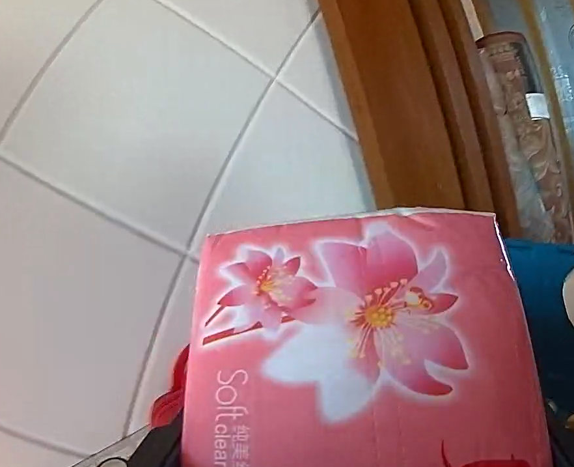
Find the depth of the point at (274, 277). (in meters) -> Close to 0.103 meters.
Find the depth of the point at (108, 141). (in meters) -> Close to 0.682 meters.
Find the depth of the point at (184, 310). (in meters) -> Close to 0.741 meters.
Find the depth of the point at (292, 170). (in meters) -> Close to 0.879 meters.
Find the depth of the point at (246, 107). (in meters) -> Close to 0.827 meters.
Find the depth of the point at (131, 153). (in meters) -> Close to 0.705 meters.
